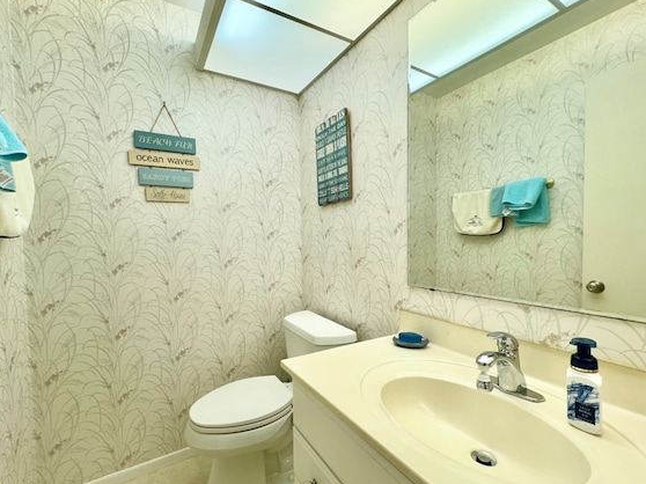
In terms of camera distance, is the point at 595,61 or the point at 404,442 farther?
the point at 595,61

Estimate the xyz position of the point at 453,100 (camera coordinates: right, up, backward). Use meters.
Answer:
(0.44, 0.48, -1.03)

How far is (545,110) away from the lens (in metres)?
0.80

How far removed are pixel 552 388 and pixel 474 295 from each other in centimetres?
29

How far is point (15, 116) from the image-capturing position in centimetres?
112

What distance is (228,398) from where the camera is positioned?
124 cm

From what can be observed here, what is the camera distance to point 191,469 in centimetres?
141

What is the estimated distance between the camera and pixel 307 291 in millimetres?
1759

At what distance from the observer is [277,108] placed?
68.4 inches

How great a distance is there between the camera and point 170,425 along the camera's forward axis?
1.43 metres

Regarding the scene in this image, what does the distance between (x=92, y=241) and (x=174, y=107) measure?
0.75 metres

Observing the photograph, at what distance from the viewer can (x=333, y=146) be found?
1493 millimetres

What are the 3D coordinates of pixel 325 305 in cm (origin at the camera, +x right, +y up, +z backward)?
(1, -36, -160)

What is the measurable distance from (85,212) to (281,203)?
0.95 metres

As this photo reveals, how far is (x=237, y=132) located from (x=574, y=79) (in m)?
1.40

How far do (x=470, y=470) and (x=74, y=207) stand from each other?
5.29ft

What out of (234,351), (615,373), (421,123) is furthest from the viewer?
(234,351)

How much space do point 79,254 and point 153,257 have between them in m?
0.29

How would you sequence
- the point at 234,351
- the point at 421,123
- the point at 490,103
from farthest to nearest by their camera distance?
the point at 234,351
the point at 421,123
the point at 490,103

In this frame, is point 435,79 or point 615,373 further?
point 435,79

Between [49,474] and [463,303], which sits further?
[49,474]

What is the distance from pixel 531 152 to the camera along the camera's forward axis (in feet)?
2.70

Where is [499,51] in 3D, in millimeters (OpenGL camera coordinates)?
(527, 569, -921)
